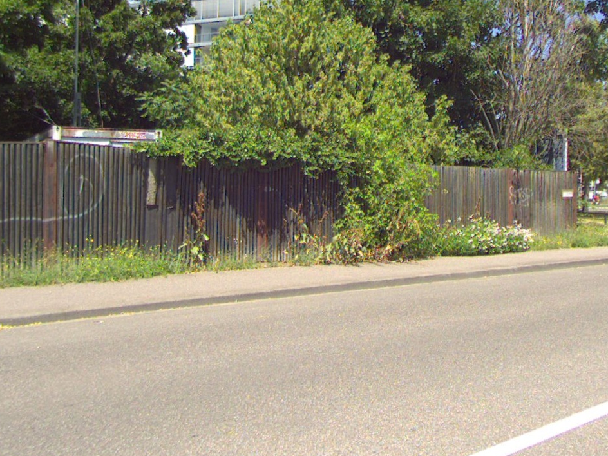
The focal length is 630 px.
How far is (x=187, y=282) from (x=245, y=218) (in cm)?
301

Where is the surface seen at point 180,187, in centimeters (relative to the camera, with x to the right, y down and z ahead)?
(-217, -69, 1099)

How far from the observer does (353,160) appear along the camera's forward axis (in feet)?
44.3

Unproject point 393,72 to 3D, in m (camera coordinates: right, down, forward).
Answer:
(2.36, -3.96, 16.60)

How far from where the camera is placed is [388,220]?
13.3m

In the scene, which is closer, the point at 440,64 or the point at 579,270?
the point at 579,270

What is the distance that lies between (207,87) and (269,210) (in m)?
4.65

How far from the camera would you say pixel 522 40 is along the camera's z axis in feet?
64.2

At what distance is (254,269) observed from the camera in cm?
1070

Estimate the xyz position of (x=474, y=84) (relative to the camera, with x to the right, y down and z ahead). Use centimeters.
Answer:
(532, -432, 1979)

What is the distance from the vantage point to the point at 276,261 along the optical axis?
38.9 ft

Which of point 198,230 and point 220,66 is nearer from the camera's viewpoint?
point 198,230

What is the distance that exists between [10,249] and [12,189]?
0.85 meters

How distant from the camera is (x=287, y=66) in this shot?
16.9m

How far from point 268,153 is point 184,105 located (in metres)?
14.3

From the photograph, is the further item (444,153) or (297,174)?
(444,153)

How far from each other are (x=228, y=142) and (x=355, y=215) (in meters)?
3.33

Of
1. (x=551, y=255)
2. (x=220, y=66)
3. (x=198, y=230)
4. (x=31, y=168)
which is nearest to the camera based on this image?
(x=31, y=168)

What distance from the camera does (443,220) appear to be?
14.4 metres

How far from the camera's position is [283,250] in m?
12.7

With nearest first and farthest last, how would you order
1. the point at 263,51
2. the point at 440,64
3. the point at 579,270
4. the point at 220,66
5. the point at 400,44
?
the point at 579,270
the point at 220,66
the point at 263,51
the point at 400,44
the point at 440,64

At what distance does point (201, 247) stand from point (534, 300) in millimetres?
5608

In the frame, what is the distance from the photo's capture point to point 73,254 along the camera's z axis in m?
10.00
